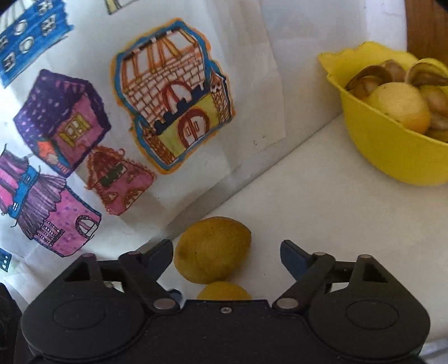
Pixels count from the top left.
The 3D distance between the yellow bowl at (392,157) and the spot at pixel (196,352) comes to 7.7 inches.
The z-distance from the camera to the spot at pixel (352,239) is 6.2 inches.
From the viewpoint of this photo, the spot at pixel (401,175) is 5.8 inches away.
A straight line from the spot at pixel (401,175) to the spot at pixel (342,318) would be 7.0 inches long.
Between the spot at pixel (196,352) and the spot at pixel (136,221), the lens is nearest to the spot at pixel (196,352).
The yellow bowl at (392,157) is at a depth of 5.5 inches.
